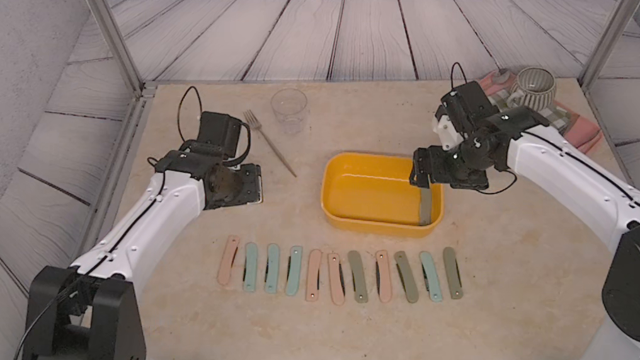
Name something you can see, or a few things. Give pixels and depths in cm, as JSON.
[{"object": "grey green folding knife", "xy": [402, 265], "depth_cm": 91.8}, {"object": "sage folding knife", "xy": [449, 256], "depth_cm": 93.0}, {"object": "pink folding knife", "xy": [232, 240], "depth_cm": 94.7}, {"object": "olive green folding knife", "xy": [354, 266], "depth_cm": 91.9}, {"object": "yellow plastic storage box", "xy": [366, 194], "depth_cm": 102.4}, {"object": "teal folding knife", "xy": [431, 278], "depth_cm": 89.2}]
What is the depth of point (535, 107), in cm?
112.1
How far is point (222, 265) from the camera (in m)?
0.917
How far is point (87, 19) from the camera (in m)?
1.058
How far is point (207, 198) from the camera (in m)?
0.624
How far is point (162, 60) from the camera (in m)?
1.221
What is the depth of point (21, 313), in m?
0.827
